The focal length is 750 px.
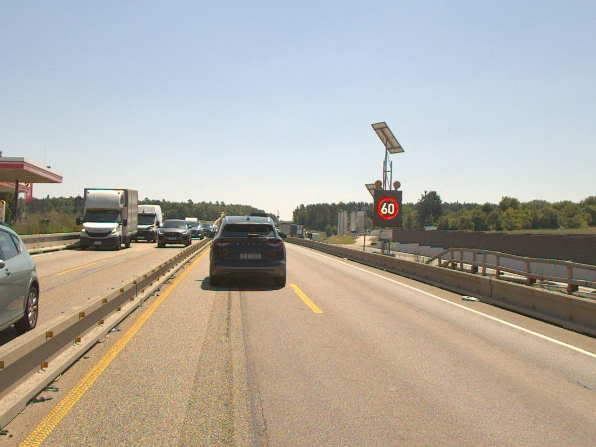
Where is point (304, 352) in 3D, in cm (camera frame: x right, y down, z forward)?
(7, 142, 871)

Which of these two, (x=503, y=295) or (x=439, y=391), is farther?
(x=503, y=295)

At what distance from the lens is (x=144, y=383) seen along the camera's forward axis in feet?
22.7

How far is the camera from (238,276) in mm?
16554

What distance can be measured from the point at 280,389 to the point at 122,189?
116 ft

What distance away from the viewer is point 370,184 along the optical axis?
37.4 m

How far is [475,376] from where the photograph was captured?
7.68m

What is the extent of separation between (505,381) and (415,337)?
264cm

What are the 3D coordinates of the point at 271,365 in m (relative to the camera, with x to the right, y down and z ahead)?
(-0.28, 1.43, 7.98)

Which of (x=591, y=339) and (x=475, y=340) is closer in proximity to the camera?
(x=475, y=340)

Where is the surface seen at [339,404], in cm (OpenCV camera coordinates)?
(34, 144, 632)

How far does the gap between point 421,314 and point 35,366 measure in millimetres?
7624

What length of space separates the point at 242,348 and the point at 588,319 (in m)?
6.03

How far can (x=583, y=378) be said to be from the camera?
770 centimetres

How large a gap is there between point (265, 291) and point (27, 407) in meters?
10.4

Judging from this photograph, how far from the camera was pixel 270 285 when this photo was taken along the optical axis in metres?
17.9

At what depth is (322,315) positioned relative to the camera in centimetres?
1220

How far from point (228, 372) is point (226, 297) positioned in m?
7.32

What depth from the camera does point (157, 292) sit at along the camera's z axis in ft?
50.9

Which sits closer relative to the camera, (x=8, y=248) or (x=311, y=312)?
(x=8, y=248)

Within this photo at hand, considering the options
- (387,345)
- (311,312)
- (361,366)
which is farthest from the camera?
(311,312)

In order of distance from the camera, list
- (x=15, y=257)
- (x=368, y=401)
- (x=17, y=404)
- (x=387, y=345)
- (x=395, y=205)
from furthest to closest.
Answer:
(x=395, y=205) → (x=387, y=345) → (x=15, y=257) → (x=368, y=401) → (x=17, y=404)

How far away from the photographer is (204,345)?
9.10 m
